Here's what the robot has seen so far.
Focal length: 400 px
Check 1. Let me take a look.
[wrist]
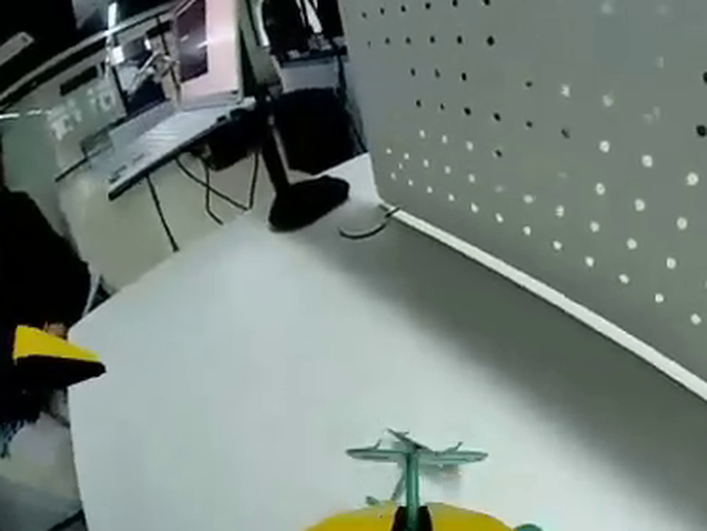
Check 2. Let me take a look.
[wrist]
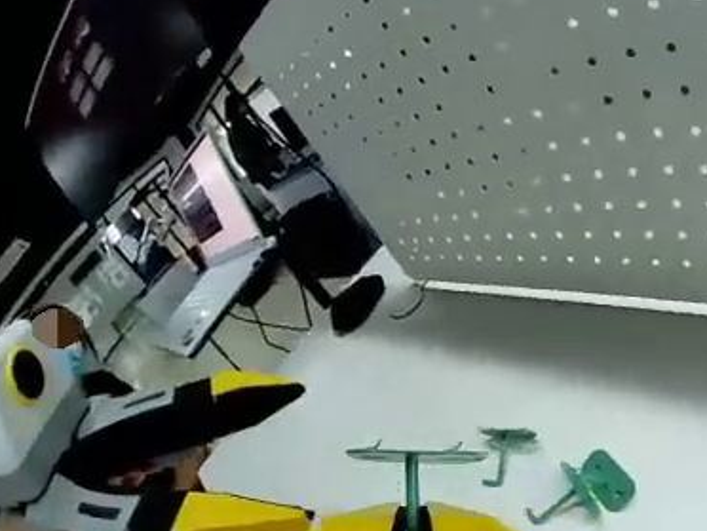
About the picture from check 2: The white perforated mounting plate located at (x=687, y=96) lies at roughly fifteen centimetres from the camera.
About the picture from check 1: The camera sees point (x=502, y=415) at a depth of twenty-one centimetres.
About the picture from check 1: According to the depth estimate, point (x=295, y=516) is nineteen centimetres from the camera.
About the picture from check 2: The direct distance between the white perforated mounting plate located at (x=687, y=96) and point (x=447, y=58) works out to sixteen centimetres.
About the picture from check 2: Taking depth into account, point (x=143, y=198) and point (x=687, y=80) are six hundred six centimetres apart.
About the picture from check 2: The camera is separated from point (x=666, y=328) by twenty-four centimetres.
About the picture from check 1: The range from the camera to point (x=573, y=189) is twenty-one centimetres.
